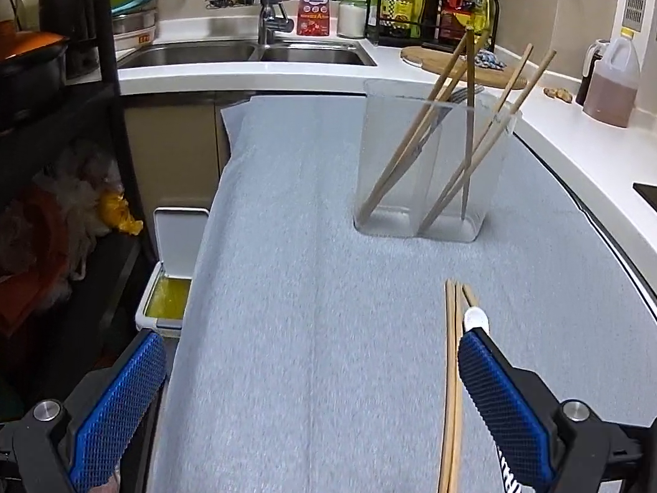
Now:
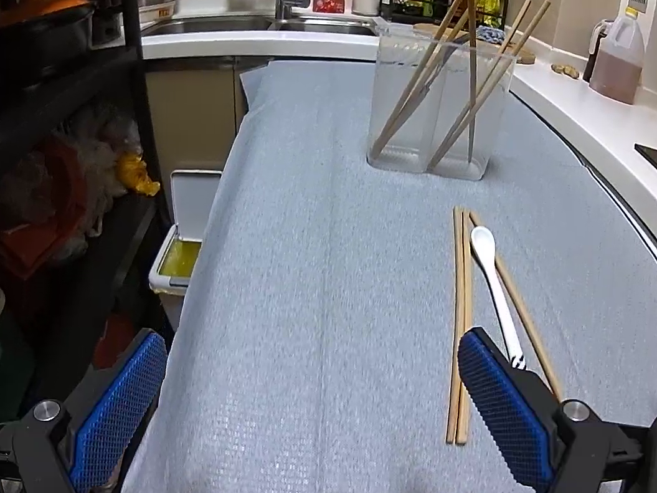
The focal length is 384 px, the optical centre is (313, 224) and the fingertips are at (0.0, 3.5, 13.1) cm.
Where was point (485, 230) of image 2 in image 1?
[479, 311]
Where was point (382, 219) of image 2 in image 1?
[370, 300]
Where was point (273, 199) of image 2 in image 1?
[254, 280]
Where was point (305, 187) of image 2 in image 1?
[288, 263]
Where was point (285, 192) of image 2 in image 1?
[267, 270]
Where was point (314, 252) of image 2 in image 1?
[298, 348]
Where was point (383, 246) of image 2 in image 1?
[372, 335]
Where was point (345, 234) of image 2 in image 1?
[331, 322]
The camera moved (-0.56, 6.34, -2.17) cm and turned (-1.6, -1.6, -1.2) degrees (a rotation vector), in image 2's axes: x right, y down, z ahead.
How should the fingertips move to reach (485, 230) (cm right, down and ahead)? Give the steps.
Match in image 1: (479, 311)
Lens distortion: too large to triangulate
Estimated depth ≈ 32.2 cm
Right of the camera ≈ 15.5 cm
Down from the camera ≈ 0.6 cm
Offset = (right, down, depth) - fingertips = (15.5, 0.6, 32.2) - (0.0, 3.5, 13.1) = (15.5, -2.9, 19.1) cm
If I closed now, would that point be between the fingertips? no
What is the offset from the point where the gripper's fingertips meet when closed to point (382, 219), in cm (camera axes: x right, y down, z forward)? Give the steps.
Match in image 1: (370, 300)
Lens distortion: small
Without the rotation = (370, 300) rotated by (1.6, 1.6, 1.2) degrees = (379, 291)
Shift in y = 291 - 219 = 72 px
Pixels from centre = 291 - 224 = 67 px
Depth = (focal length · move down - pixels from centre · move ahead) / shift = (384 · 6.34 - 67 · (-2.17)) / 72 = (2434.56 - (-145.39)) / 72 = 2579.95 / 72 = 35.8 cm
Right of the camera = (x - centre x) · depth / focal length = (382 - 313) · 35.8 / 384 = 6.4 cm
Down from the camera = (y - centre y) · depth / focal length = (219 - 224) · 35.8 / 384 = -0.5 cm
Offset = (right, down, depth) - fingertips = (6.4, -0.5, 35.8) - (0.0, 3.5, 13.1) = (6.4, -4.0, 22.7) cm
If I closed now, would that point be between the fingertips? no
